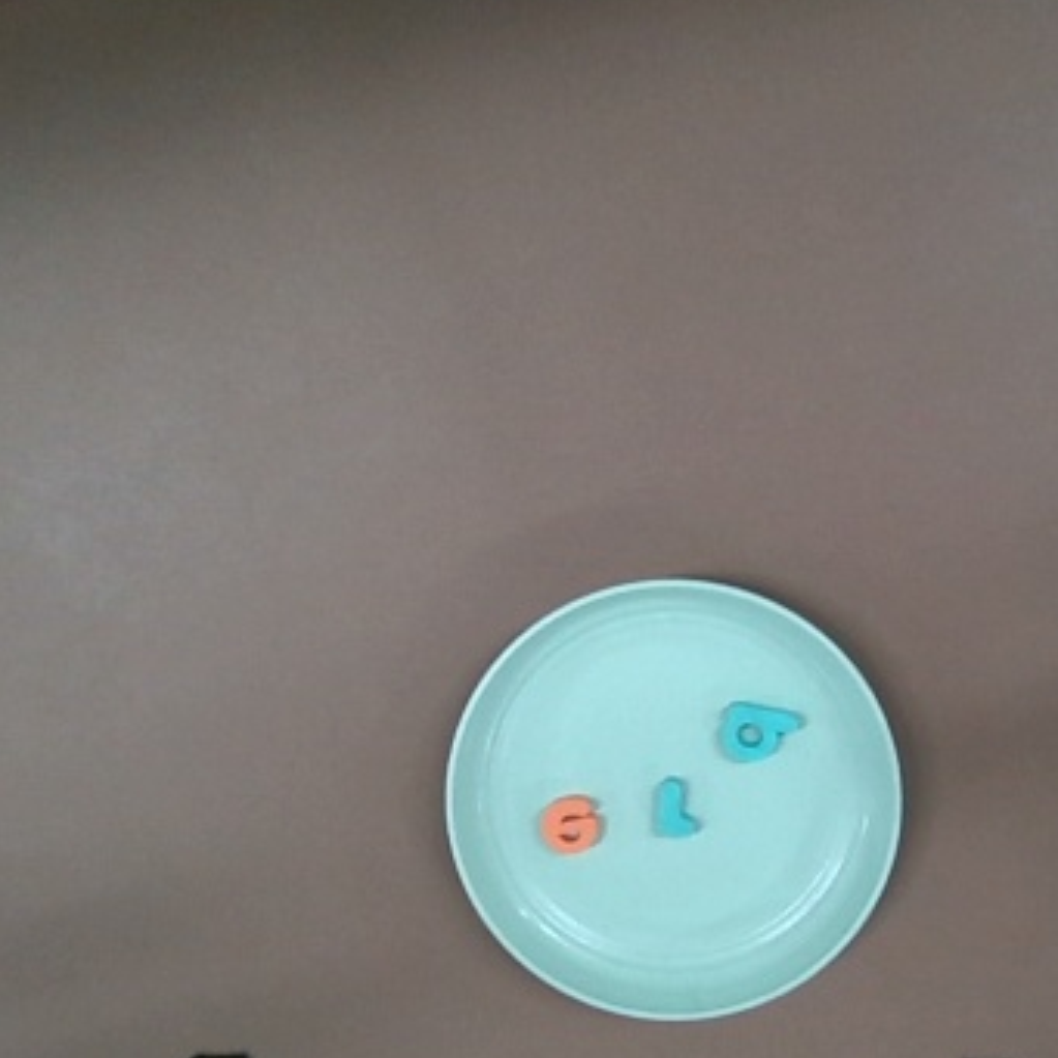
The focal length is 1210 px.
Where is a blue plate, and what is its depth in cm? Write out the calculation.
Pixel: (671, 771)
Opposite edges: (448, 800), (901, 800)
Span in the image = 901 - 448 = 453 px
Actual span ≈ 19.8 cm
Distance from the camera = focal length · actual span / span in the image = 1210 · 19.8 / 453 = 52.9 cm
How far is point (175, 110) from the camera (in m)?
0.504
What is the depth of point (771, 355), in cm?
51.6
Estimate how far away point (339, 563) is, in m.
0.534
